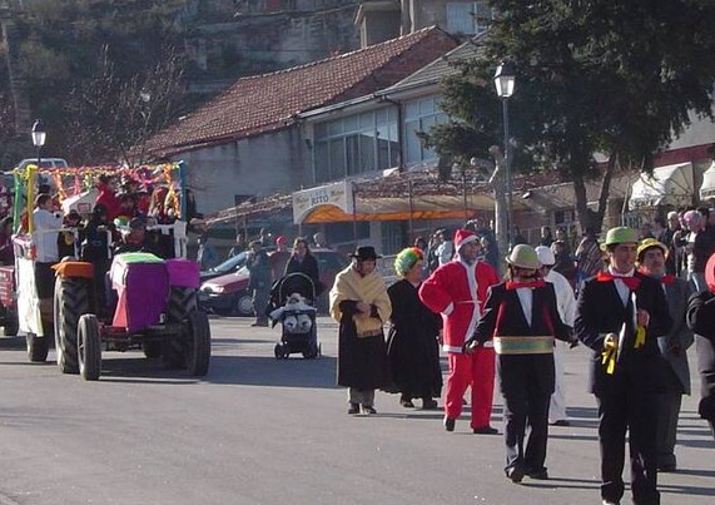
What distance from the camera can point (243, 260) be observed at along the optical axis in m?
38.8

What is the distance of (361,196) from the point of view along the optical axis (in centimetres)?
4011

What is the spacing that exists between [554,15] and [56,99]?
4088cm

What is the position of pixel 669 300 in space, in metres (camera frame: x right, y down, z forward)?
(2.12, 0.32, 11.75)

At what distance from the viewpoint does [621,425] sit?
423 inches

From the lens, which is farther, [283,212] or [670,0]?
[283,212]

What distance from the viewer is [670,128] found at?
37011 mm

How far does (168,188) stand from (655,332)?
1329 cm

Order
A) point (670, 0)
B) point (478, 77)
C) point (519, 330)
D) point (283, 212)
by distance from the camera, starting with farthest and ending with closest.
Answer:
point (283, 212), point (478, 77), point (670, 0), point (519, 330)

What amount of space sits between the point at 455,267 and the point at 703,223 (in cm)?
789

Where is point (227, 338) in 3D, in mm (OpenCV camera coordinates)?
(-2218, 1469, 29661)

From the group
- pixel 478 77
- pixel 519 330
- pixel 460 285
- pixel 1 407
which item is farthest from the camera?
pixel 478 77

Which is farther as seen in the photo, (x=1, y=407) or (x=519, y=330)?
(x=1, y=407)

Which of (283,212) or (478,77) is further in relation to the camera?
(283,212)

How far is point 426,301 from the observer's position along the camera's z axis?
14924 mm

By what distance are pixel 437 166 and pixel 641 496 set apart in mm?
35898

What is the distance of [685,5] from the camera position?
3174cm

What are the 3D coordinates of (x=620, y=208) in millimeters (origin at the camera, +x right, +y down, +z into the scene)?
(6803, -1132, 44741)

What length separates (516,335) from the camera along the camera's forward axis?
39.8 feet

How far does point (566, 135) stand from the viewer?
125ft

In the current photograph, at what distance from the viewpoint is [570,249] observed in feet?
114

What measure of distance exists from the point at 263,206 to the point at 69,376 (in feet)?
73.3

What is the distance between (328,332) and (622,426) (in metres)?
20.2
